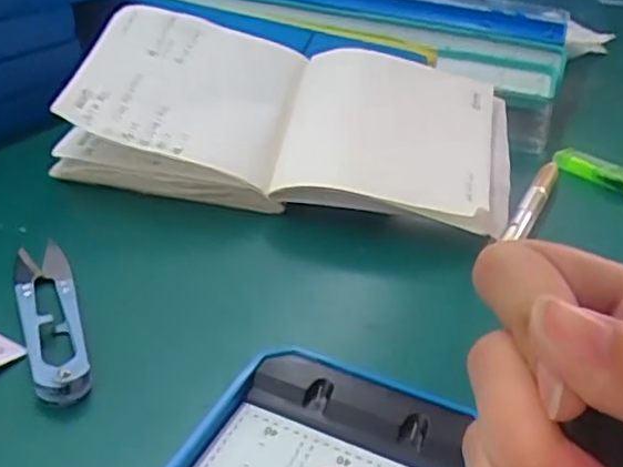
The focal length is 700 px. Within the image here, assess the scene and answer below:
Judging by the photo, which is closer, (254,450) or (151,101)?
(254,450)

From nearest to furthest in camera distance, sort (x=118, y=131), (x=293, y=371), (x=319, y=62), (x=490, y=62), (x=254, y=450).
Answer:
(x=254, y=450)
(x=293, y=371)
(x=118, y=131)
(x=319, y=62)
(x=490, y=62)

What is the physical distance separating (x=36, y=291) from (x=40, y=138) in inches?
5.82

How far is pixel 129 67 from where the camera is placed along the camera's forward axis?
39.1 cm

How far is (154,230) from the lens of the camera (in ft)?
1.21

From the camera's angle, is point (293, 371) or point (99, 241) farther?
point (99, 241)

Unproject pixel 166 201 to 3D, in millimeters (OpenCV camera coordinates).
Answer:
(-79, -18, 380)

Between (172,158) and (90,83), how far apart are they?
0.211 ft

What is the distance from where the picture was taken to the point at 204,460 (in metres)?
0.22

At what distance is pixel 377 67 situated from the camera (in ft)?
1.44

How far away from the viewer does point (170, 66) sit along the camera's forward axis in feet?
1.33

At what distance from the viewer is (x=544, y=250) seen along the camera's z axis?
160 mm

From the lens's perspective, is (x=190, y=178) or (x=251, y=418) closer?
(x=251, y=418)

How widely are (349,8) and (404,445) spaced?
50.3 cm

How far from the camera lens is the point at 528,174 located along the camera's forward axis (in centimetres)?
47.8

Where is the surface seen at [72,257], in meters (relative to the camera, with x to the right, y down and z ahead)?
(-0.124, 0.013, 0.361)

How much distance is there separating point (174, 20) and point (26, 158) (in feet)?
0.42

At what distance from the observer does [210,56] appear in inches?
16.73

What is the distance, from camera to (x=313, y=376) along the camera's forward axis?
247 mm

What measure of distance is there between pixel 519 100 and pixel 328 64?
0.16 m

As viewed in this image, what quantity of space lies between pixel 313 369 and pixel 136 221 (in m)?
0.16

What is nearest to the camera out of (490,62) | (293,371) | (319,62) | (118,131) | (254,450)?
(254,450)

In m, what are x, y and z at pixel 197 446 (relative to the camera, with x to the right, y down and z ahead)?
(-0.036, 0.068, 0.221)
